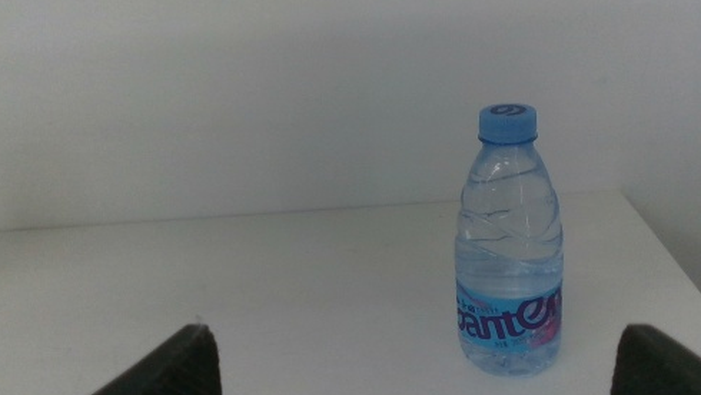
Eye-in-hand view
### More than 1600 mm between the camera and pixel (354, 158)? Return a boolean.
false

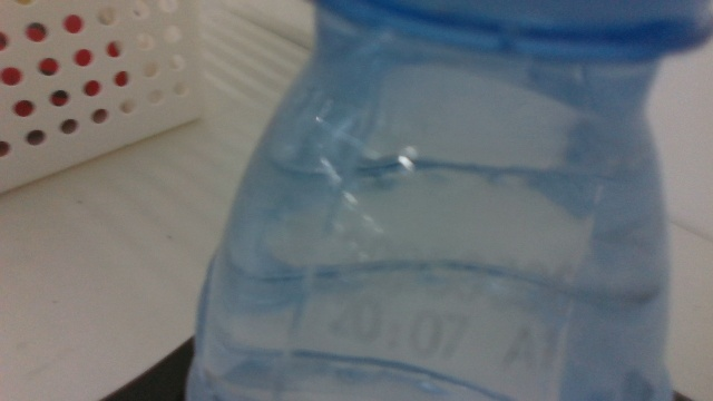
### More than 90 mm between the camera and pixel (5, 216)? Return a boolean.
true

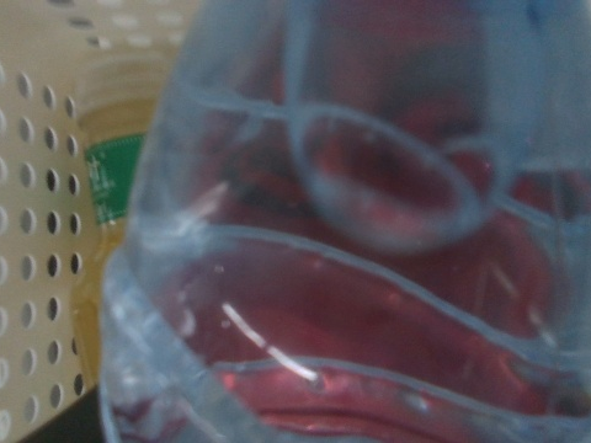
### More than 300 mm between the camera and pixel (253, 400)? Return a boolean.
false

